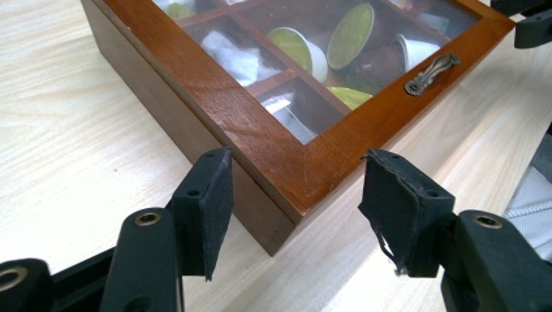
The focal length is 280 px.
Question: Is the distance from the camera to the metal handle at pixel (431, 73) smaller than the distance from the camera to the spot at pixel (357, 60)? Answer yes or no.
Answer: yes

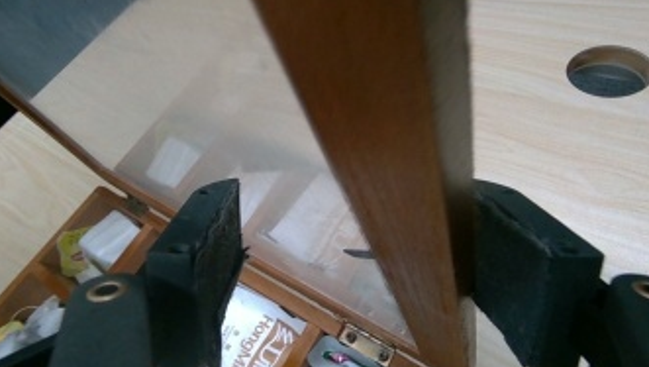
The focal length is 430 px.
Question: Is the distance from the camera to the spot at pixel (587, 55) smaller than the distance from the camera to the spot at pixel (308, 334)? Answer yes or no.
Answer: no

